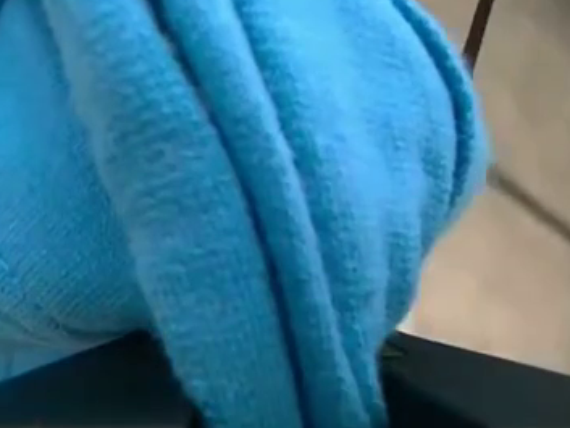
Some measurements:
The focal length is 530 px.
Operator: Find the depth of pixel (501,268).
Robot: About 1.87 m.
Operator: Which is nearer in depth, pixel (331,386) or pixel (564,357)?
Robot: Pixel (331,386) is nearer the lens.
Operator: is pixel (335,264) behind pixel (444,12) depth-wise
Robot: No
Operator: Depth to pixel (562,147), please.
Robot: Somewhere near 2.37 m.
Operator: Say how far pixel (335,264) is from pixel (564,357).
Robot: ~2.06 m
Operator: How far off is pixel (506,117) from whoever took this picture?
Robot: About 2.26 m from the camera.
